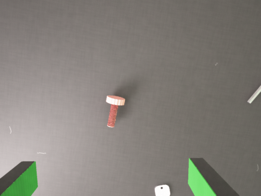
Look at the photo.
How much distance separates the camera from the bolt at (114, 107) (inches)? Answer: Around 9.7 in.
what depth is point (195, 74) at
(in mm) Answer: The depth is 256 mm.
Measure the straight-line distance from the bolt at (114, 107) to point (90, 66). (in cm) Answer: 6.4 cm
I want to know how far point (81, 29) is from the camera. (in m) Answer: It's roughly 0.244 m from the lens.
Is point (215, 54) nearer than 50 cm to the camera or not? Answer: Yep.
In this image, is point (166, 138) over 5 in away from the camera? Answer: Yep.
